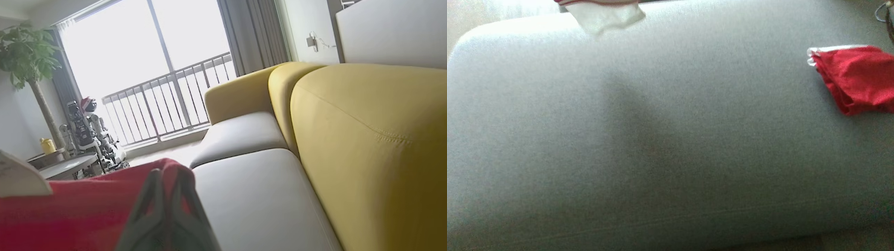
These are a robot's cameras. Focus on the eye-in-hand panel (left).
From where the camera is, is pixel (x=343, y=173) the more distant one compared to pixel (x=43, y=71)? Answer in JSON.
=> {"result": false}
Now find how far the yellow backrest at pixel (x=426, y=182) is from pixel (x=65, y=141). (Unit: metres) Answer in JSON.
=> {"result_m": 3.07}
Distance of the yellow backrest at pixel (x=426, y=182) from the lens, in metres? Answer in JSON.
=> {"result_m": 0.43}
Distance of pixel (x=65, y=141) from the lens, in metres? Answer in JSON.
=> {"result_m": 2.86}
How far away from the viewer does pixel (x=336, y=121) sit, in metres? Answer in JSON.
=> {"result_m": 0.74}
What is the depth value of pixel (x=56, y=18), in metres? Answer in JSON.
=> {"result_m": 3.08}
